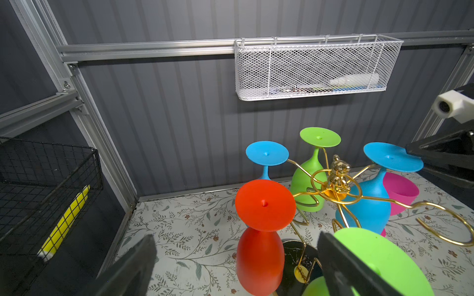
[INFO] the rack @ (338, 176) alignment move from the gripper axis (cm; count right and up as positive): [14.4, -5.0]
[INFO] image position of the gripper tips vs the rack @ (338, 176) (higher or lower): lower
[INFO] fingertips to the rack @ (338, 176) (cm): 19.9
